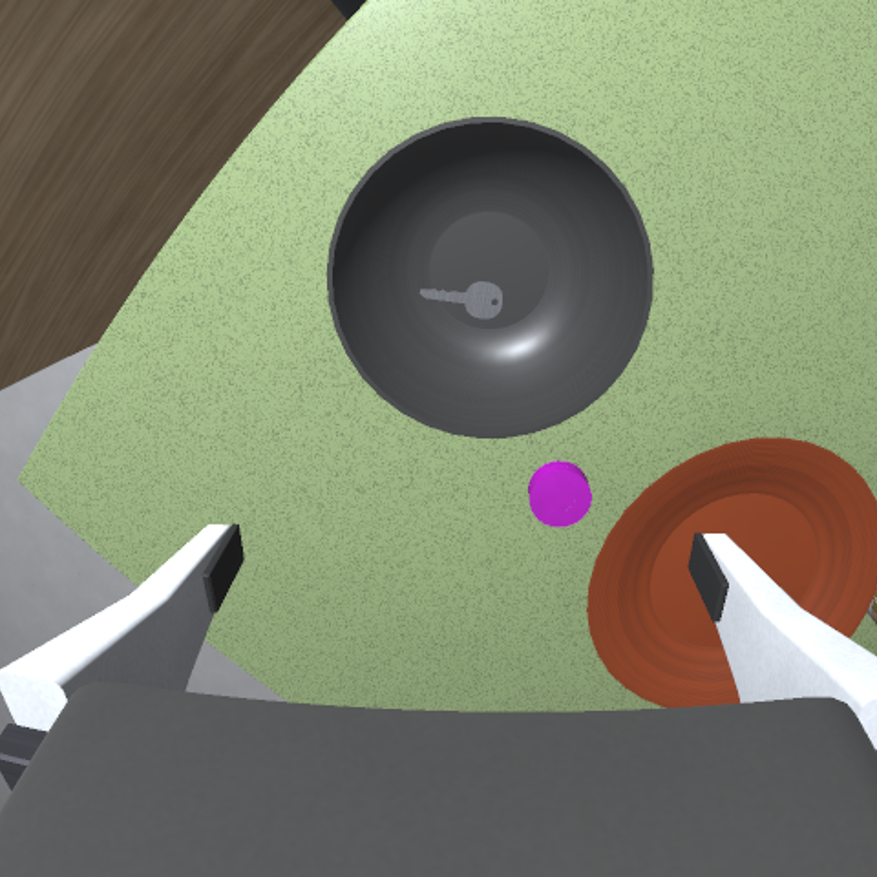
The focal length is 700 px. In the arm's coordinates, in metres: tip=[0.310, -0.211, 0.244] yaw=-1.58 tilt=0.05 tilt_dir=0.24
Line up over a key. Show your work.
Key: pixel (472, 298)
Where the gripper would land: (476, 303)
Error right in the picture: about -0.002 m
Error up in the picture: about 0.003 m
Picture right, in the arm's axes = (cos(yaw), sin(yaw)) = (cos(-1.58), sin(-1.58)) = (-0.009, -1.000)
Picture up, in the arm's axes = (-sin(yaw), cos(yaw)) = (1.000, -0.009)
Move = error right * picture right + error up * picture up = -0.002 * (-0.009, -1.000) + 0.003 * (1.000, -0.009) = (0.003, 0.002) m
New position = tip + move = (0.310, -0.211) + (0.003, 0.002) = (0.313, -0.209) m
Length of the move = sqrt(0.003^2 + 0.002^2) = 0.004 m
Lined up before moving (within 0.02 m)? 0.004 < 0.02, so yes
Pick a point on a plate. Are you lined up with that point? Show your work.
Plate: pixel (766, 516)
Where the gripper would land: (476, 303)
Error right in the picture: about 0.200 m
Error up in the picture: about -0.135 m
Picture right, in the arm's axes = (cos(yaw), sin(yaw)) = (cos(-1.58), sin(-1.58)) = (-0.009, -1.000)
Picture up, in the arm's axes = (-sin(yaw), cos(yaw)) = (1.000, -0.009)
Move = error right * picture right + error up * picture up = 0.200 * (-0.009, -1.000) + (-0.135) * (1.000, -0.009) = (-0.137, -0.199) m
New position = tip + move = (0.310, -0.211) + (-0.137, -0.199) = (0.173, -0.410) m
Length of the move = sqrt((-0.137)^2 + (-0.199)^2) = 0.242 m
Lined up (within 0.02 m)? 0.242 >= 0.02, so no
